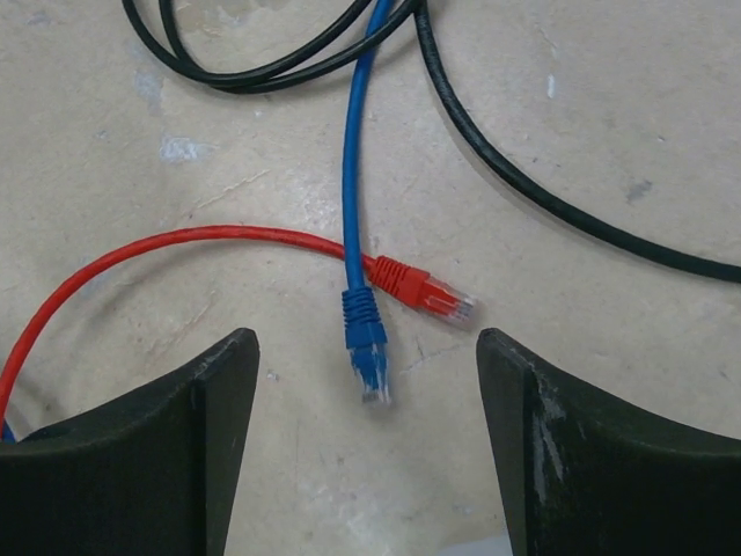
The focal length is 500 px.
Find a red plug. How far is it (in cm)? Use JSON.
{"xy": [426, 294], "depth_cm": 18.9}
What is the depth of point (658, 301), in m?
0.18
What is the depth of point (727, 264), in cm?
17.7
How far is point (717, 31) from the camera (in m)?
0.19
